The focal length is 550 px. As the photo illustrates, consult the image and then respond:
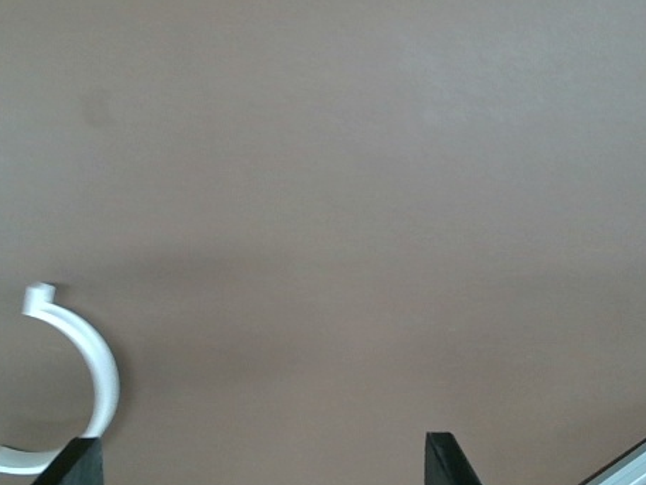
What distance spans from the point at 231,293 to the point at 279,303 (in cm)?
4.5

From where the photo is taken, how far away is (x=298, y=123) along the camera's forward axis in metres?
0.481

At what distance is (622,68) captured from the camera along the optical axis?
0.486m

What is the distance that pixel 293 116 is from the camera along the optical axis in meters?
0.480

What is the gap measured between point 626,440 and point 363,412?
257mm

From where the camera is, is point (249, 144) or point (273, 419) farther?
point (273, 419)

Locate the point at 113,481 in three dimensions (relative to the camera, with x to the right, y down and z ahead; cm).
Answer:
(-20.3, 23.2, 52.2)

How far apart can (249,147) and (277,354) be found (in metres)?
0.191

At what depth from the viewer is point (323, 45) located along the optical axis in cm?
47.2

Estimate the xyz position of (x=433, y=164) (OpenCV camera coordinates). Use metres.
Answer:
(0.098, -0.069, 0.491)

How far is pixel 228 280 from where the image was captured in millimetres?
498

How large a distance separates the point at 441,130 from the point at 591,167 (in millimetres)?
140

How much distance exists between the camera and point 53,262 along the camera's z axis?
489 millimetres

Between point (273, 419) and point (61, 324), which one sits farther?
point (273, 419)

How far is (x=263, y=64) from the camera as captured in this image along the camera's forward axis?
472mm

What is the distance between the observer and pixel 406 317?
20.10 inches

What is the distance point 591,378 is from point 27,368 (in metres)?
0.533

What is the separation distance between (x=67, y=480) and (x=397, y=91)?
0.420m

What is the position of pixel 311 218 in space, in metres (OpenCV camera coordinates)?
(-0.011, -0.022, 0.494)

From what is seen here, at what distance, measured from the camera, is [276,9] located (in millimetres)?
466
